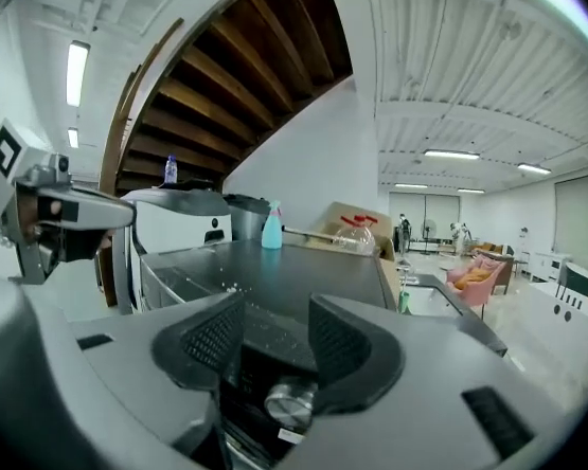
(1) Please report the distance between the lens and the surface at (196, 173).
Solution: 167.7cm.
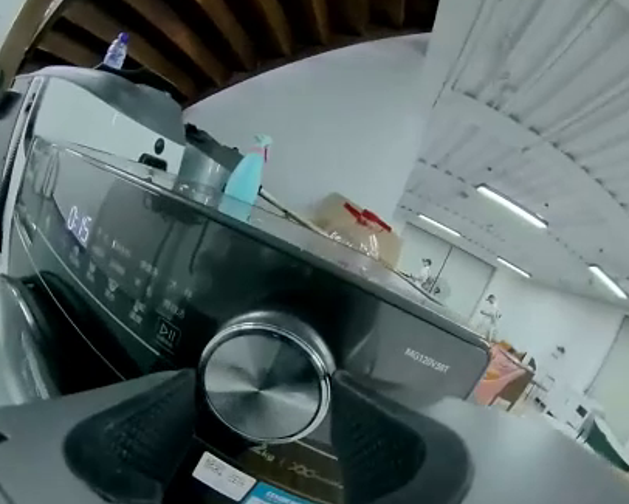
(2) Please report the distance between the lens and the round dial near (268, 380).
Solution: 9.4cm.
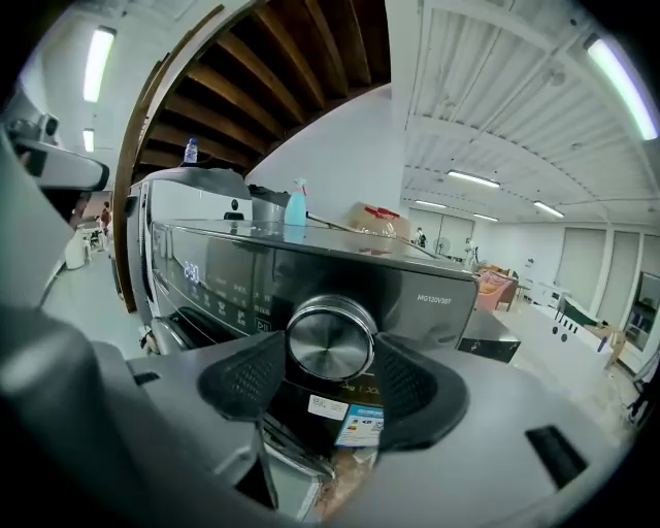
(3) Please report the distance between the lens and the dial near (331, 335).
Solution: 9.7cm.
